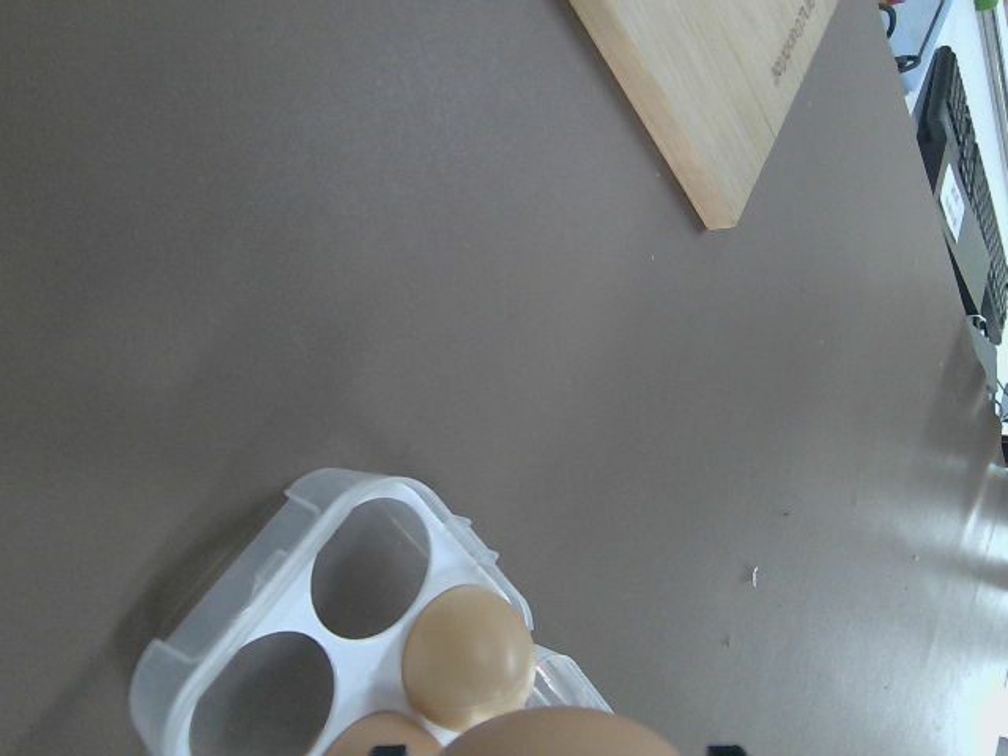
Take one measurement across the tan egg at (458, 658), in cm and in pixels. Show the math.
True size: about 4.1 cm
Opposite edges: (403, 682), (528, 630)
Size in pixels = sqrt((528 - 403)^2 + (682 - 630)^2) = 135 px
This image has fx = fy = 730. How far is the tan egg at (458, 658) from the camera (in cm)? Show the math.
Depth = focal length * true size / size in pixels = 730 * 4.1 / 135 = 22.2 cm
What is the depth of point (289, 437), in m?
0.23
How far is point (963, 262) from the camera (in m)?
0.83
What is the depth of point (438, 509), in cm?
22.1
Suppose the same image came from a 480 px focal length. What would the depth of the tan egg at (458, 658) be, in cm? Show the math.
Depth = focal length * true size / size in pixels = 480 * 4.1 / 135 = 14.6 cm
